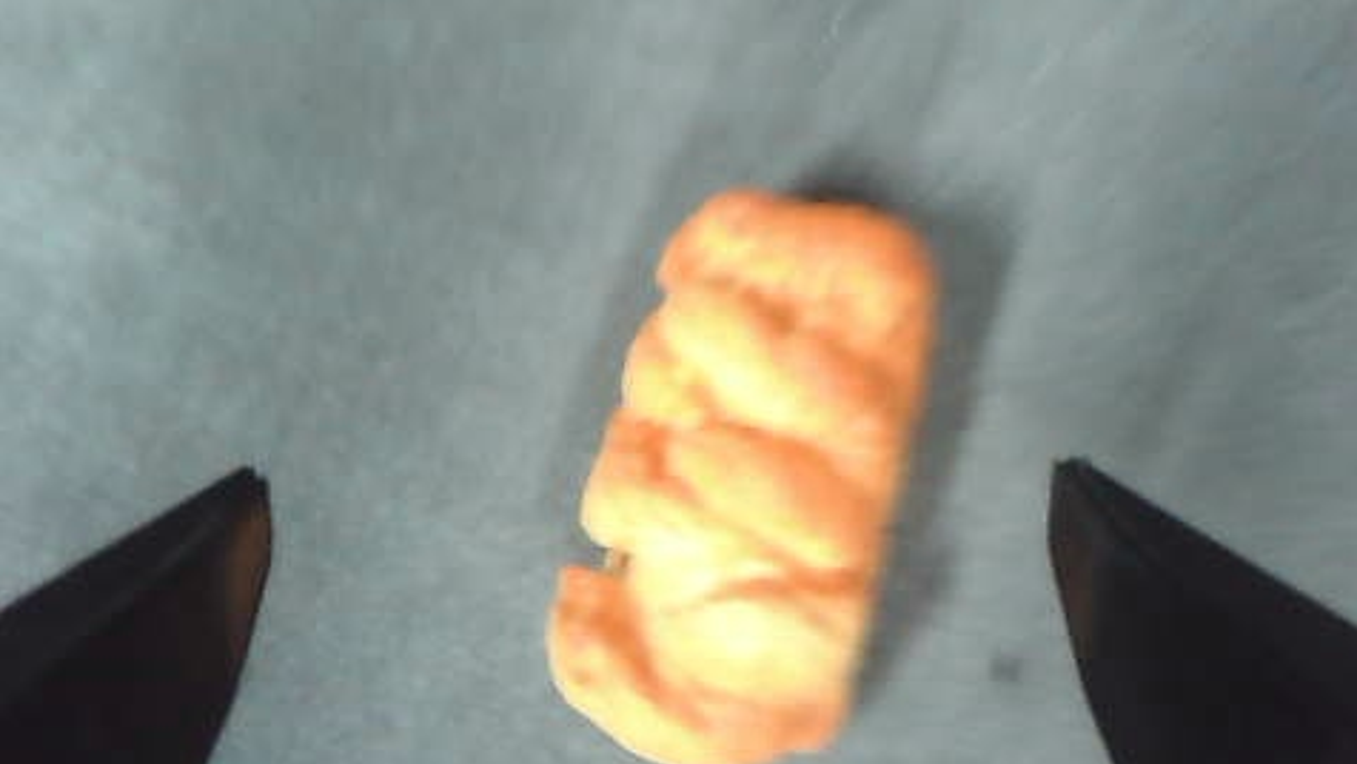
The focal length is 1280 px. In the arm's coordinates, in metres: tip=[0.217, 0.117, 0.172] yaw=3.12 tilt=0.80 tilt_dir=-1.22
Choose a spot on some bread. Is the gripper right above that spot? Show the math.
Bread: pixel (745, 474)
Where the gripper would land: (924, 600)
Error right in the picture ≈ -0.023 m
Error up in the picture ≈ 0.019 m
Picture right, in the arm's axes = (cos(yaw), sin(yaw)) = (cos(3.12), sin(3.12)) = (-1.000, 0.022)
Picture up, in the arm's axes = (-sin(yaw), cos(yaw)) = (-0.022, -1.000)
Move = error right × picture right + error up × picture up = -0.023 × (-1.000, 0.022) + 0.019 × (-0.022, -1.000) = (0.023, -0.020) m
Target = tip + move = (0.217, 0.117) + (0.023, -0.020) = (0.240, 0.097) m
Length of the move = √(0.023² + (-0.020)²) = 0.030 m
Lined up (within 0.02 m)? 0.030 ≥ 0.02, so no
